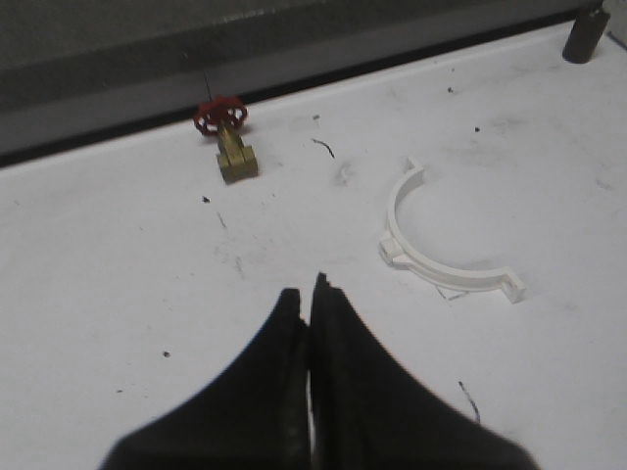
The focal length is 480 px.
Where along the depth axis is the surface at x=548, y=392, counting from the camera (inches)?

12

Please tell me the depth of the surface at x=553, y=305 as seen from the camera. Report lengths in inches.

14

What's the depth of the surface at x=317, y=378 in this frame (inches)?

4

